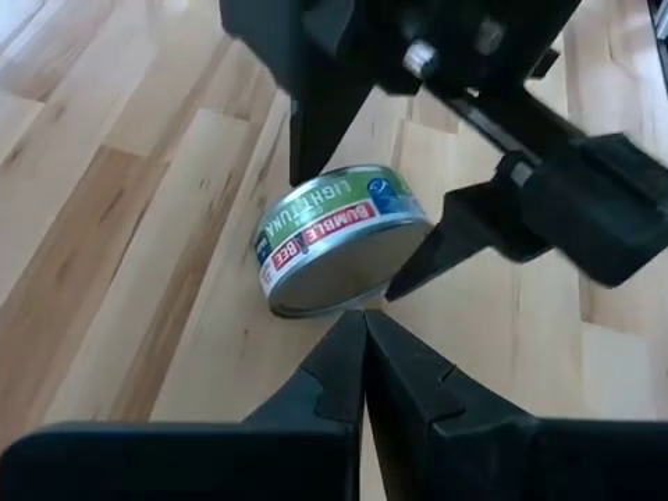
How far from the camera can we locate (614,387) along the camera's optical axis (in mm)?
256

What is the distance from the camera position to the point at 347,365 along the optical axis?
0.07m

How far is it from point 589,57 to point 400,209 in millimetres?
330

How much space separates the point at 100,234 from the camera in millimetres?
243

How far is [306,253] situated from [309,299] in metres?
0.04

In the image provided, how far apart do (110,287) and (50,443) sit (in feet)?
0.71

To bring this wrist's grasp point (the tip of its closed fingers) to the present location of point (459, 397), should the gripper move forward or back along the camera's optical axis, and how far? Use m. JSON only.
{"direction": "back", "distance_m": 0.045}

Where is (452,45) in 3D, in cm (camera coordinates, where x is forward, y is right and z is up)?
(13.4, 3.5, 6.1)

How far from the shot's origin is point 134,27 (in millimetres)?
319

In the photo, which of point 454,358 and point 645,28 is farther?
point 645,28

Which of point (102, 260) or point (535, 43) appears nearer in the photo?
point (535, 43)

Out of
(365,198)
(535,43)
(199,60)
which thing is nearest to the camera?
(535,43)

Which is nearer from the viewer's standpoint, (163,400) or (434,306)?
(163,400)

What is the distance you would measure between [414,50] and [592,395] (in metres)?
0.22

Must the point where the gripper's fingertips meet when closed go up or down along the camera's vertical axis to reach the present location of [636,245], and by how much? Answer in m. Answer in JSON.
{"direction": "up", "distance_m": 0.021}

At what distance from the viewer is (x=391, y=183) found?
193 mm

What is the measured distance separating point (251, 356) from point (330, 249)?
0.09 m

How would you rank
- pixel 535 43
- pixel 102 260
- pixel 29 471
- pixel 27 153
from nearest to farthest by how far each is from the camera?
1. pixel 29 471
2. pixel 535 43
3. pixel 102 260
4. pixel 27 153

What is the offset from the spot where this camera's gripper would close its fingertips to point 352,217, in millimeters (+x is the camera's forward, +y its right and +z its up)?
(69, -1, 33)

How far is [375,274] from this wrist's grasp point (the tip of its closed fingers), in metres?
0.11

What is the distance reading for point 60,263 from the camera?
0.23 meters

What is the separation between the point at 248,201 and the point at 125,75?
0.415 feet

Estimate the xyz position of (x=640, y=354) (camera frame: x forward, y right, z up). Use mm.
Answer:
(269, 183, -62)

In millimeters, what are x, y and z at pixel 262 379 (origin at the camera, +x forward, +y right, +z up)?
(223, -36, -64)

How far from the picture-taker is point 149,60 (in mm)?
307

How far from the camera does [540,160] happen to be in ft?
0.42

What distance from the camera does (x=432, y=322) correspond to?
0.26 metres
